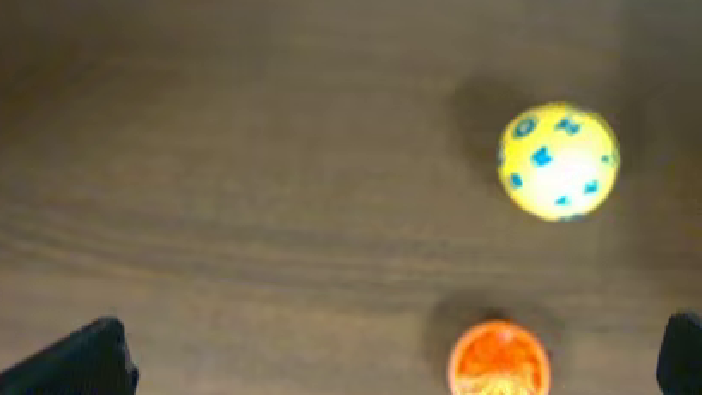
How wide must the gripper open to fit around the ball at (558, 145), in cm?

6.5

